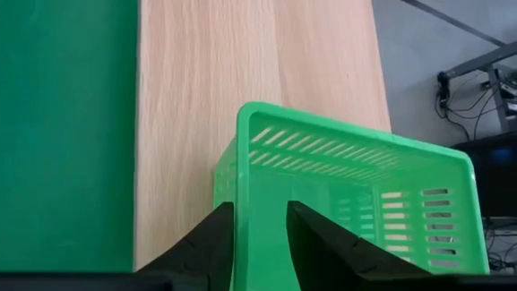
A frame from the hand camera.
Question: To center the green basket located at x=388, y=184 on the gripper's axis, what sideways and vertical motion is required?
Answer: Right 89 mm and down 21 mm.

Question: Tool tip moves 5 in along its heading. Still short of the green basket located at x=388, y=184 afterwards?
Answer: No.

